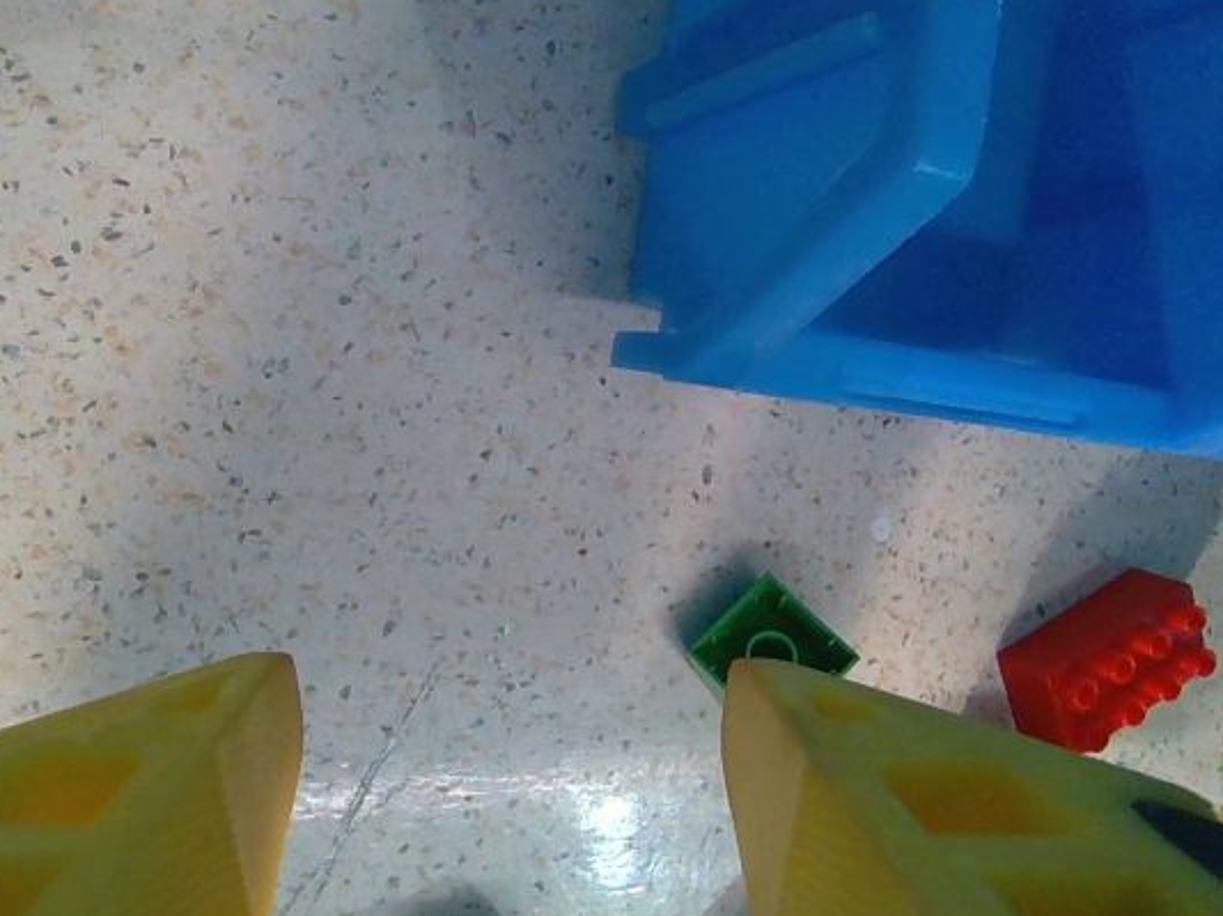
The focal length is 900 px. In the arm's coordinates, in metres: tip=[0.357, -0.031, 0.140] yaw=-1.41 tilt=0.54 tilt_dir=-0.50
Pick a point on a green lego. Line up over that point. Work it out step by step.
Green lego: at (769, 625)
Going straight down, the gripper lands at: (330, 493)
Gap right in the picture ≈ 0.117 m
Gap up in the picture ≈ -0.042 m
Picture right, in the arm's axes = (cos(yaw), sin(yaw)) = (cos(-1.41), sin(-1.41)) = (0.160, -0.987)
Picture up, in the arm's axes = (-sin(yaw), cos(yaw)) = (0.987, 0.160)
Move = gap right * picture right + gap up * picture up = 0.117 * (0.160, -0.987) + (-0.042) * (0.987, 0.160) = (-0.023, -0.122) m
New position = tip + move = (0.357, -0.031) + (-0.023, -0.122) = (0.334, -0.153) m
Distance to move = sqrt((-0.023)^2 + (-0.122)^2) = 0.124 m
Lined up to begin with (within 0.02 m)? 0.124 >= 0.02, so no
